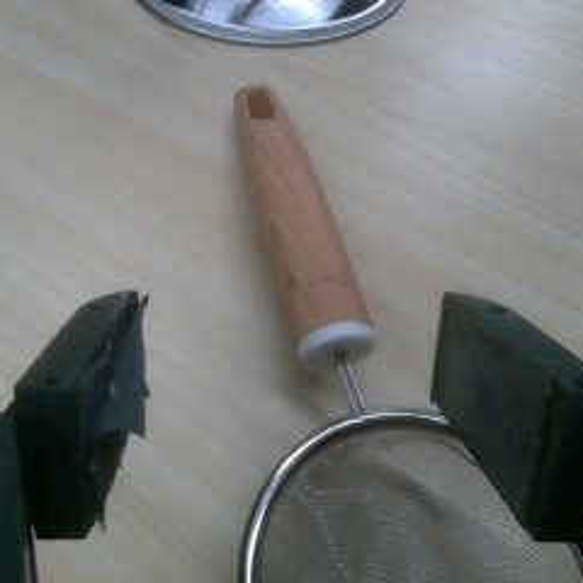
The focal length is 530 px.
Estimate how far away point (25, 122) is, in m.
0.208
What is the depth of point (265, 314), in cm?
16.4
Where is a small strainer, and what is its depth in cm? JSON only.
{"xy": [382, 508], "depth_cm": 12.9}
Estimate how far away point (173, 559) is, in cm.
12.7
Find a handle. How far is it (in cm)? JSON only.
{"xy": [321, 297], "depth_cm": 13.2}
